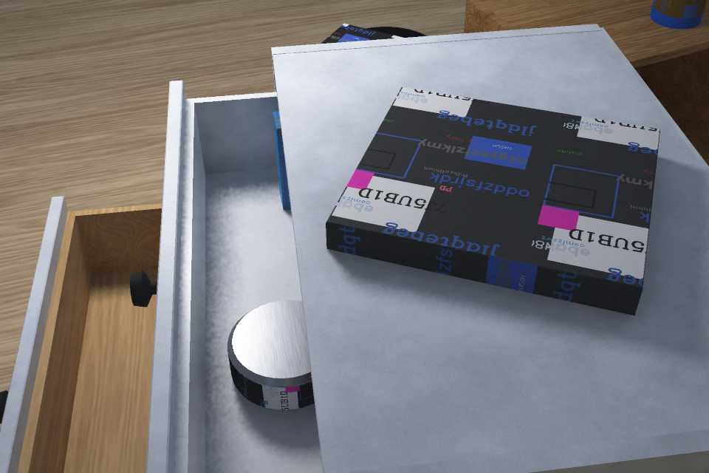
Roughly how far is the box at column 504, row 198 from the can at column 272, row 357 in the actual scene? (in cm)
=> 19.9
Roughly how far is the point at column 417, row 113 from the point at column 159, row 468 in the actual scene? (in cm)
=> 33.2
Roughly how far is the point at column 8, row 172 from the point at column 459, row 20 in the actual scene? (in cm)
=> 86.1
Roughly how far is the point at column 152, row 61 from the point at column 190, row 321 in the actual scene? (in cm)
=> 104.4
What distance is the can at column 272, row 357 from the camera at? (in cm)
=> 60.8
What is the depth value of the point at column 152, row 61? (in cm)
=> 151.5
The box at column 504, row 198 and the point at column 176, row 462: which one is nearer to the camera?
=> point at column 176, row 462
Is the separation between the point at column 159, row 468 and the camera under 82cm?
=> yes
